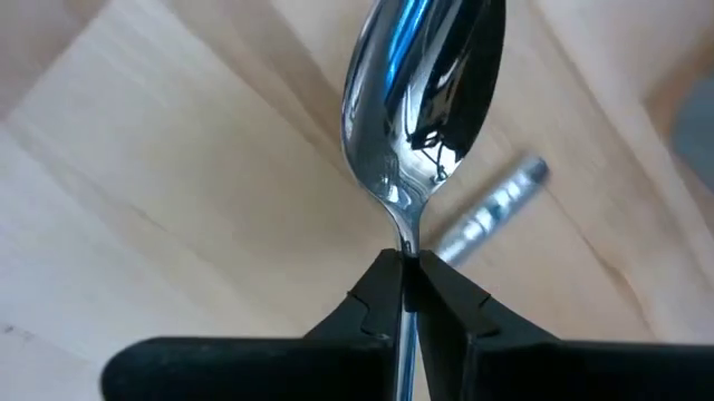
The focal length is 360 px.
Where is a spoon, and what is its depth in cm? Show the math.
Position in the image: (424, 100)
Opposite edges: (343, 99), (475, 139)
Apparent size = sqrt((475 - 343)^2 + (139 - 99)^2) = 138 px
Real size: about 3.7 cm
Distance from the camera = focal length * real size / apparent size = 360 * 3.7 / 138 = 9.7 cm
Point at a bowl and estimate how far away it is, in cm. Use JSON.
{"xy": [697, 130], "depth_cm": 12.9}
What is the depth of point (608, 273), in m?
0.154
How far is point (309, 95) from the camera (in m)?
0.103
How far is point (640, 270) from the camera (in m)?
0.158
